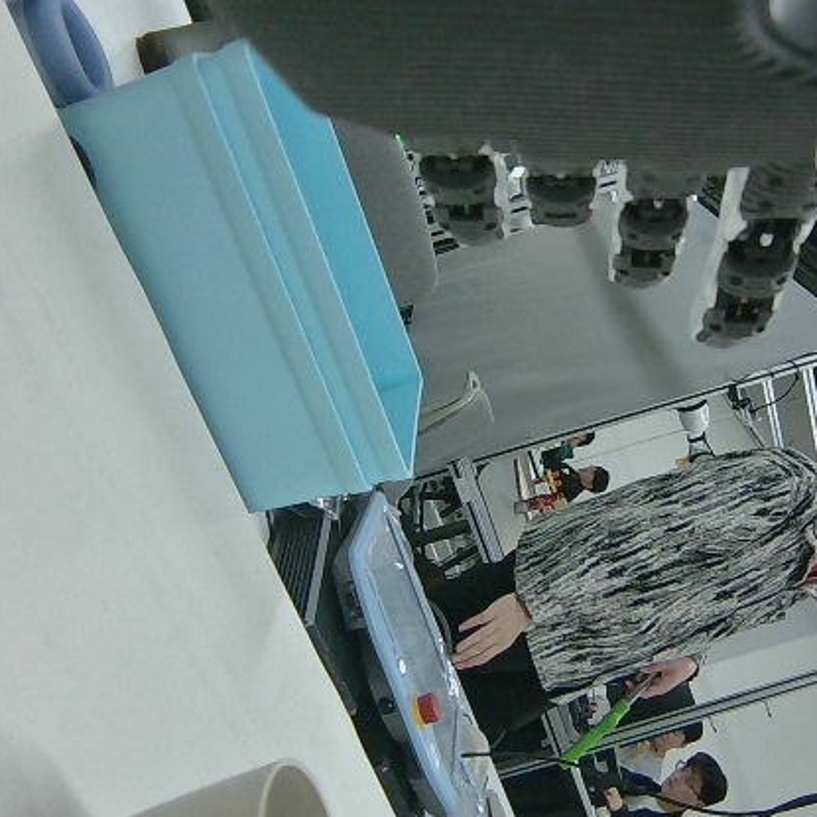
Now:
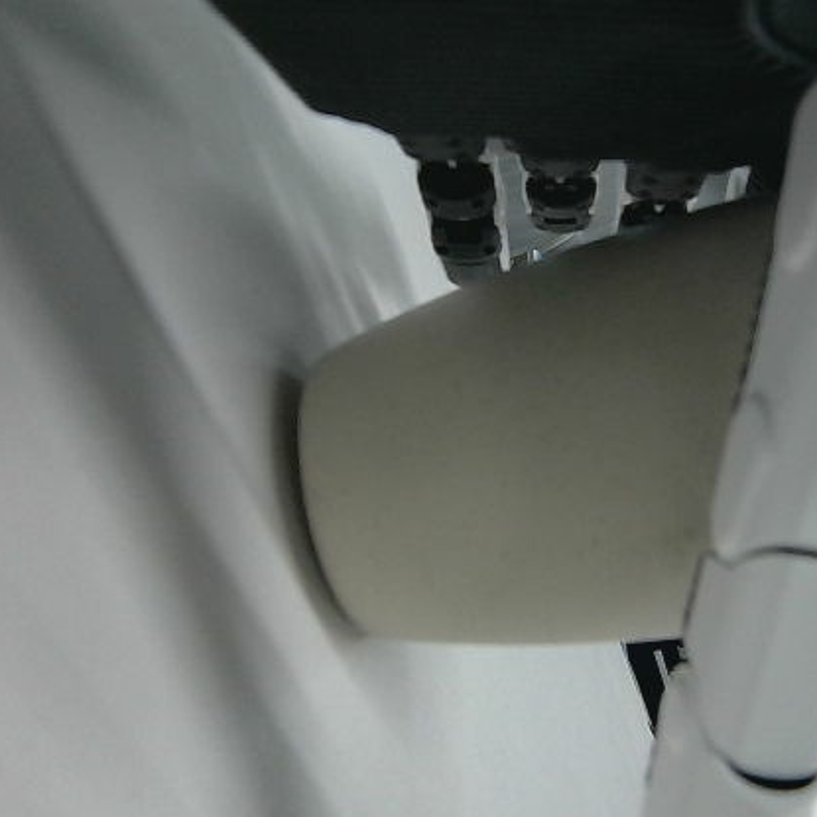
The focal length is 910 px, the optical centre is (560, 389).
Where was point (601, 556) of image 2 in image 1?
out of view
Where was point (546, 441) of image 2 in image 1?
out of view
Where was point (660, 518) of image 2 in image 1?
out of view
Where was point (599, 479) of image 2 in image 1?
out of view
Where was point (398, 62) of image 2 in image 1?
on the gripper
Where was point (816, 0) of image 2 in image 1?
on the gripper
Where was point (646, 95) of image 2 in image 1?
on the gripper
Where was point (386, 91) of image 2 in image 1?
on the gripper
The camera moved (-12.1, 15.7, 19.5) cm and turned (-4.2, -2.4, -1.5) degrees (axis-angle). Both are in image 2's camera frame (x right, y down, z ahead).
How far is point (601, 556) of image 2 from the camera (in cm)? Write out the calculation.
In image 1: out of view, so can't triangulate
Depth by eye ≈ 11.9 cm
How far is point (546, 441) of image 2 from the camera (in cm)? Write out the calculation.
In image 1: out of view, so can't triangulate
Depth by eye ≈ 11.8 cm
